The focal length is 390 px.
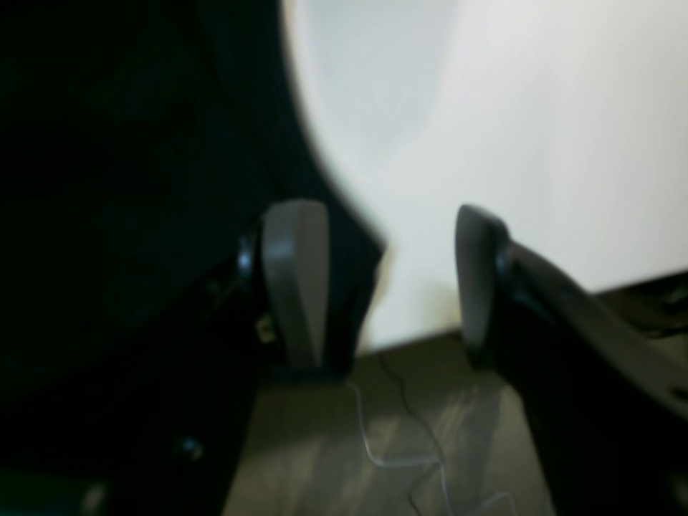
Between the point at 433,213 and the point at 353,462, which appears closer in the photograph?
the point at 433,213

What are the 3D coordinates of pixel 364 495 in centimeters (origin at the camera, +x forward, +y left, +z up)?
(105.5, -5.8, -64.0)

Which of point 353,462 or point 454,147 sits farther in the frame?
point 353,462

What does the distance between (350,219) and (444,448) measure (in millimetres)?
1120

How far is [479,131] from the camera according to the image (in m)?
0.202

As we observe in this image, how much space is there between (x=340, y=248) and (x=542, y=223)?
0.404 feet

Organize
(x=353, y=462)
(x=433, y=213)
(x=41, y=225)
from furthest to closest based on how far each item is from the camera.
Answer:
(x=353, y=462)
(x=433, y=213)
(x=41, y=225)

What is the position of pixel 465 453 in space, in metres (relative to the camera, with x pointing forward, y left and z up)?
(1.129, -0.362, -0.580)

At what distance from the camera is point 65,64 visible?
155 mm

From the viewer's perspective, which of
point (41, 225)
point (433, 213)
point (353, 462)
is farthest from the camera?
point (353, 462)

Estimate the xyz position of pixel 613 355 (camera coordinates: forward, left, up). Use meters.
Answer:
(0.055, -0.040, -0.015)

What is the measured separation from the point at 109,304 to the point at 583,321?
0.170 m

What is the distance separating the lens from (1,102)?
0.498 ft

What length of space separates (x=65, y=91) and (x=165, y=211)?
2.09 inches

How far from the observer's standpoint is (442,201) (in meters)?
0.201

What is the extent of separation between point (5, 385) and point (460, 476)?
1.237 meters

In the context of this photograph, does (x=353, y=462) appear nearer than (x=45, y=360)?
No

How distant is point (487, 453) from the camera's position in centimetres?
115.4

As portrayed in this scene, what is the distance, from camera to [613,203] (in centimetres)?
23.2

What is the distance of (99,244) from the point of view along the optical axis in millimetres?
165

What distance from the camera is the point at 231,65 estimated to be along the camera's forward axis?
169mm

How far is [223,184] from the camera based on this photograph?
17.4cm

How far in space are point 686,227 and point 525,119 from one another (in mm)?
160
